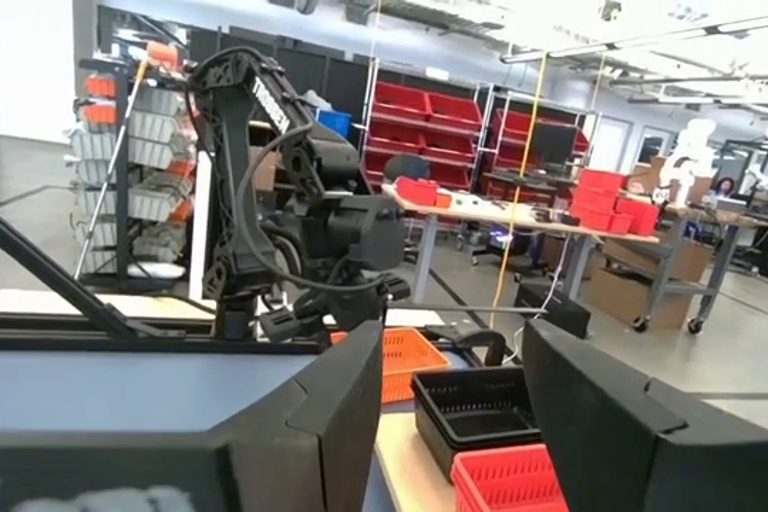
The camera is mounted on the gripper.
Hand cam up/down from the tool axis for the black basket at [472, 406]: down
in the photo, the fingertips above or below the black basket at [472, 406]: above
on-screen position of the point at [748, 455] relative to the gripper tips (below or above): below
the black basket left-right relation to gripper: right
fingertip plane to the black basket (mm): 323
